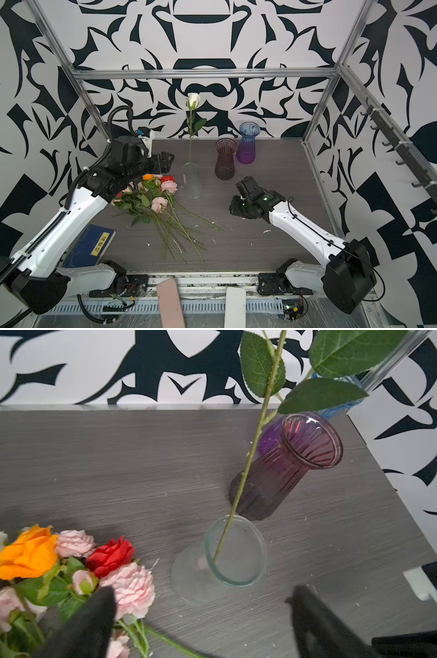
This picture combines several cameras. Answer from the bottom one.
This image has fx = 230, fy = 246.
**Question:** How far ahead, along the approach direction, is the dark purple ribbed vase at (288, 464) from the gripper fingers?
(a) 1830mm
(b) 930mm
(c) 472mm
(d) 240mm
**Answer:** (d) 240mm

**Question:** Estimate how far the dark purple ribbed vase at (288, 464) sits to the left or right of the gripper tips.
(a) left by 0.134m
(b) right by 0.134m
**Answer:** (b) right by 0.134m

